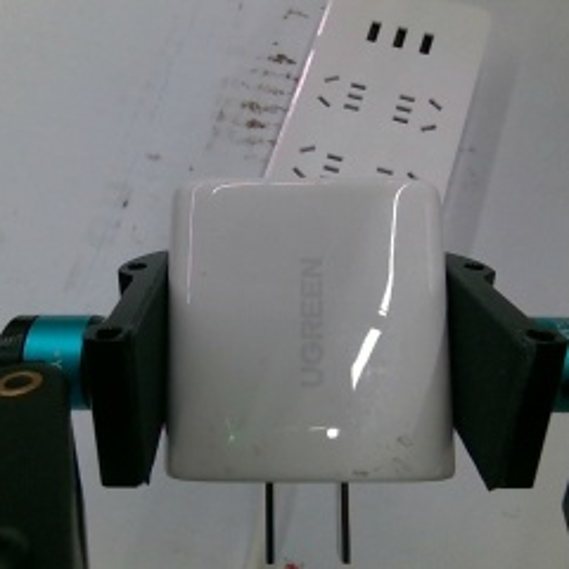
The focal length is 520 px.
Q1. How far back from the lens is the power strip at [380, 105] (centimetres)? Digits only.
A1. 25.9

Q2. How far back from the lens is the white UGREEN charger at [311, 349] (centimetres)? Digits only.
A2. 9.3

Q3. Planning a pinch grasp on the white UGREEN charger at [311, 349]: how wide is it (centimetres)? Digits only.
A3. 5.0

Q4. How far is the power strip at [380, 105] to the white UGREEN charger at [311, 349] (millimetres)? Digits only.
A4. 202

